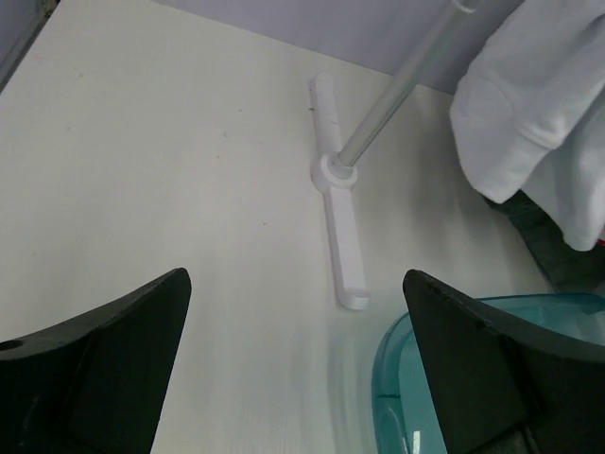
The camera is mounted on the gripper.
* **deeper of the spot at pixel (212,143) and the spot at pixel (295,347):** the spot at pixel (212,143)
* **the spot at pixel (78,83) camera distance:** 44.8 cm
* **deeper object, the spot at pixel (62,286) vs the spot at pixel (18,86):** the spot at pixel (18,86)
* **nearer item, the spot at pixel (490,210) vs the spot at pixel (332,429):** the spot at pixel (332,429)
